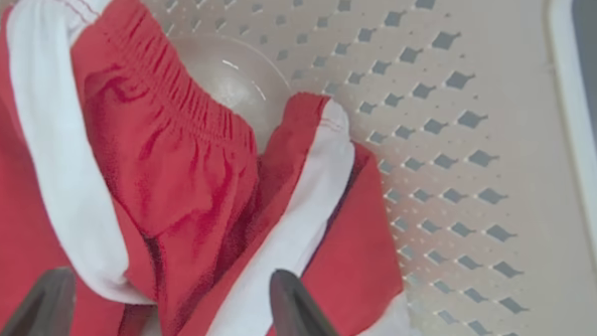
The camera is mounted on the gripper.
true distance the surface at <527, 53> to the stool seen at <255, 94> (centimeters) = Not found.
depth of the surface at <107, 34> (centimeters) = 13.3
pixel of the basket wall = <428, 34>
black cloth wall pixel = Not found.
